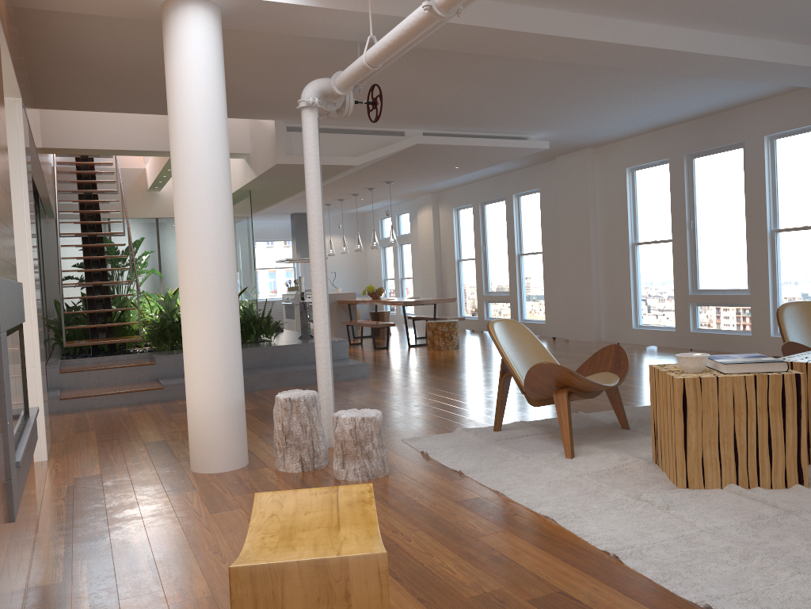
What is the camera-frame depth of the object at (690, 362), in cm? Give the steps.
Edges: (675, 355), (708, 356)
Real size across the view ≈ 15.6 cm
Size in the image = √((708 - 675)² + (356 - 355)²) = 33 px
Focal length ≈ 700 px
Depth = focal length × real size / size in the image = 700 × 15.6 / 33 = 330.9 cm
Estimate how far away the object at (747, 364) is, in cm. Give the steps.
Edges: (706, 364), (786, 362)
Real size across the view ≈ 37.9 cm
Size in the image = √((786 - 706)² + (364 - 362)²) = 80 px
Depth = focal length × real size / size in the image = 700 × 37.9 / 80 = 331.6 cm
